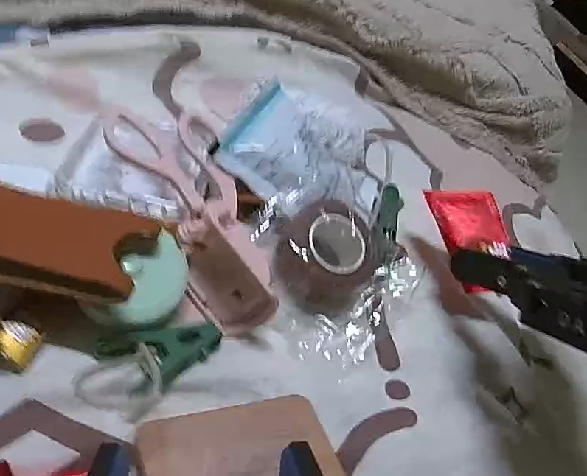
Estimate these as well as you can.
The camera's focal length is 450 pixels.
Of pixel (32, 232) and pixel (447, 233), the camera is farther from pixel (447, 233).
A string stretched from pixel (285, 78) to pixel (330, 125) would measure 7 centimetres.
From the lens, pixel (330, 125) is about 28 centimetres away.
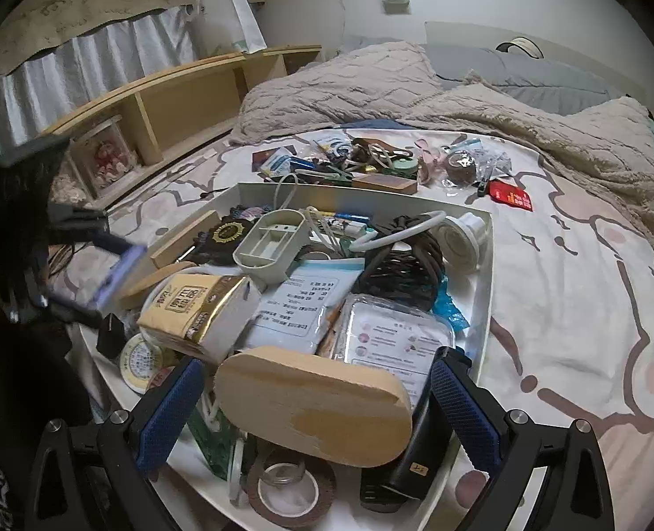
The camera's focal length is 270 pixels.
Of pixel (236, 200) and pixel (264, 61), the camera is farther from pixel (264, 61).
A string stretched from pixel (264, 61) to pixel (474, 319) would measure 131 centimetres.
From the lens, pixel (136, 284) is about 23 centimetres away.
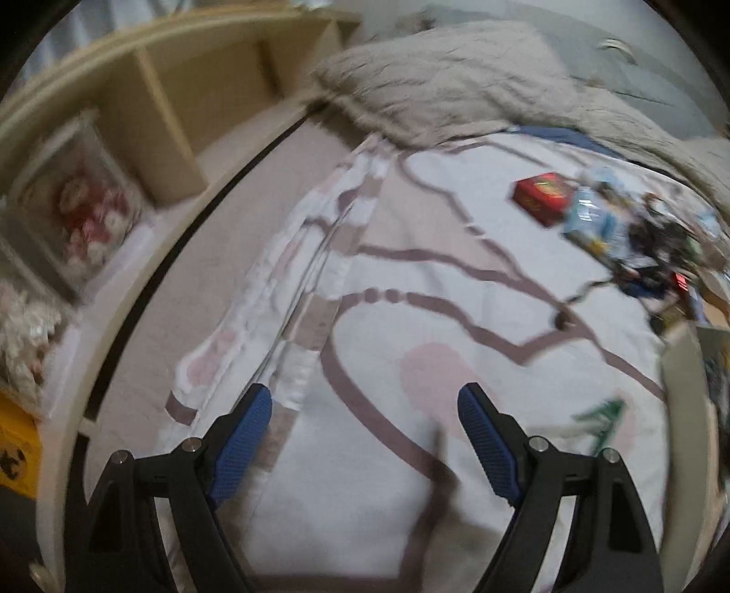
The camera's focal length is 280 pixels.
Of pixel (560, 358) and pixel (570, 300), the camera is farther from pixel (570, 300).
A string stretched from pixel (570, 300) to pixel (180, 316) would measure 34 centimetres.
From the lens, pixel (139, 383) is about 19 centimetres away.
